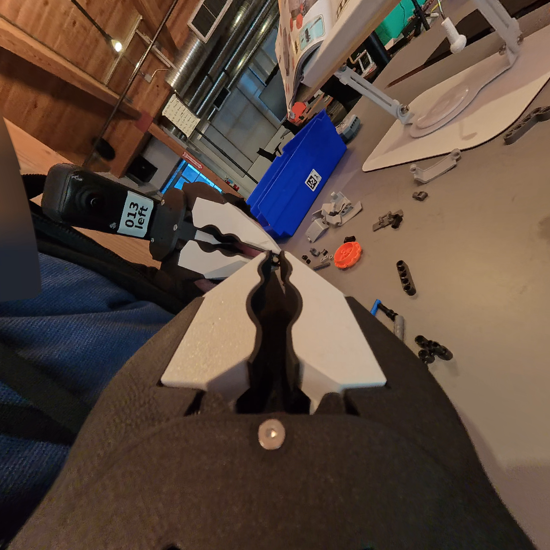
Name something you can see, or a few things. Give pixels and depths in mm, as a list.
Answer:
- black beam (406, 277): 210 mm
- loose wheel (347, 255): 297 mm

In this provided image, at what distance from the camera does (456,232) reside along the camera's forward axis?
0.206 m

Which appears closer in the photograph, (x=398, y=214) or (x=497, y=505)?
(x=497, y=505)

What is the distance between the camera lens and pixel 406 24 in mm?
1877

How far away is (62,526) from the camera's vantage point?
0.038 metres

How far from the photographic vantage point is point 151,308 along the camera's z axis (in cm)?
28.1

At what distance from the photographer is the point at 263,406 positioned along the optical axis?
0.241m

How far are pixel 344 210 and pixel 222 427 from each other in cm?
37.3

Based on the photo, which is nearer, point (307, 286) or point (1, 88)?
point (307, 286)

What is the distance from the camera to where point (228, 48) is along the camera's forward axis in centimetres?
463.5

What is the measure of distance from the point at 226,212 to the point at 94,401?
7.29 inches

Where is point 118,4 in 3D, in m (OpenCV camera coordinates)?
(-2.023, -3.494, 2.976)

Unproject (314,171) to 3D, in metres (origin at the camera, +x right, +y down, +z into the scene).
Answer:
(0.088, -0.231, 0.517)

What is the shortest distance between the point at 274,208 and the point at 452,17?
1.902 feet

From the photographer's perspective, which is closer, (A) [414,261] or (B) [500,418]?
(B) [500,418]

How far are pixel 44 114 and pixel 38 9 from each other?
118.6 cm

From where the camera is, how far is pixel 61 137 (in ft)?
11.711

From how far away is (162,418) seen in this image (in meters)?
0.055
